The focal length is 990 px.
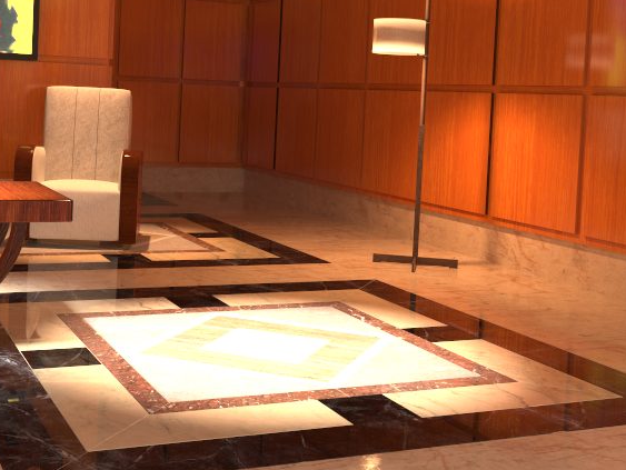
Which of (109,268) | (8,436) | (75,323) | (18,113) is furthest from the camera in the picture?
(18,113)

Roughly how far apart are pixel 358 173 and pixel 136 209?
222cm

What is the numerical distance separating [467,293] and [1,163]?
328 cm

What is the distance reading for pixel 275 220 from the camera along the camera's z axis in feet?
25.2

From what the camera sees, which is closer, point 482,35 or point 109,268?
point 109,268

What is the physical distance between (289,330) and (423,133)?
82.2 inches

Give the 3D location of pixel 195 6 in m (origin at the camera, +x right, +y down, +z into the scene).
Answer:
(-1.12, -2.18, 9.19)

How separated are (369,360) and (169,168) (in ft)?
19.6

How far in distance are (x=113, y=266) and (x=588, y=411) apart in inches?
113

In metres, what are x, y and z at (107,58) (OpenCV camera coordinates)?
(-1.43, -1.23, 6.72)

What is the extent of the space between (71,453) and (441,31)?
15.0 feet

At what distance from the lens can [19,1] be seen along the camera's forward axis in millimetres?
6338

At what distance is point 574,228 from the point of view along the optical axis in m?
5.45

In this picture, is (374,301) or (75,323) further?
(374,301)

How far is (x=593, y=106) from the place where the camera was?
527cm

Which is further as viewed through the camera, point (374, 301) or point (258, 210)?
point (258, 210)

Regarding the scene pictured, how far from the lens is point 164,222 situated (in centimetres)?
720

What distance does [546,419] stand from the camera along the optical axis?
10.4 ft

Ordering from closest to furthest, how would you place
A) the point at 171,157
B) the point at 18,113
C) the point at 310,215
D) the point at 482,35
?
the point at 482,35, the point at 18,113, the point at 310,215, the point at 171,157

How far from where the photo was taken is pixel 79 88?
6206 mm

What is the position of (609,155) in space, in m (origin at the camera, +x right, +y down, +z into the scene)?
(1.53, -0.42, 5.18)

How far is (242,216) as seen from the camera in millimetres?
7842

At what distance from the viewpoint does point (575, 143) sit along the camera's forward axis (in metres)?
5.41
